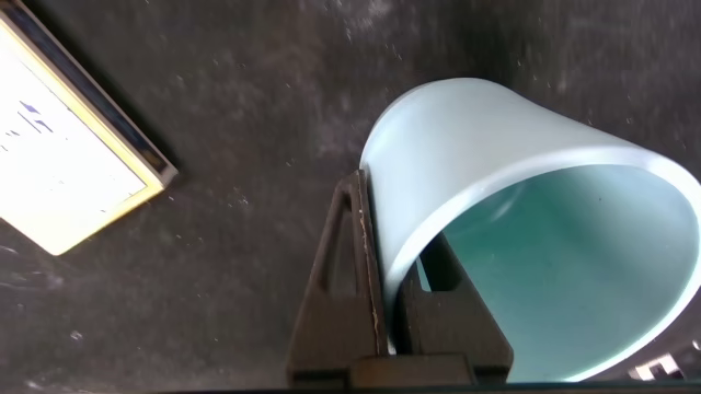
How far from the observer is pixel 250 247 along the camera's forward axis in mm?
180

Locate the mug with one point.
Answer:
[526,219]

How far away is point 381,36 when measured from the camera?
0.140m

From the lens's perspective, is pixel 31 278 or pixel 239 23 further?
pixel 31 278

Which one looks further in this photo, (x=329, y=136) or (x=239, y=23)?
(x=329, y=136)

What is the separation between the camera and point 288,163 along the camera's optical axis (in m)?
0.162

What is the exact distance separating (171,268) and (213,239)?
0.095 ft

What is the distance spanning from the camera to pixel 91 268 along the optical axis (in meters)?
0.176

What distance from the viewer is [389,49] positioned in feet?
0.468

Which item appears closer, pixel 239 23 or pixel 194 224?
pixel 239 23

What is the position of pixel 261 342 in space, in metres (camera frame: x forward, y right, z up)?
(0.209, -0.049, -0.087)

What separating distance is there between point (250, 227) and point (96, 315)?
3.98 inches

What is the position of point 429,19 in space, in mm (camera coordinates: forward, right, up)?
(138, 34, 69)

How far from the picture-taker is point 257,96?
146 mm

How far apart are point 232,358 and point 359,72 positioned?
179 mm

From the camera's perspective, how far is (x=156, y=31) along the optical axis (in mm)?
130

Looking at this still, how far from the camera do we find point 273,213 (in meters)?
0.173

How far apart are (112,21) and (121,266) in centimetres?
11.5
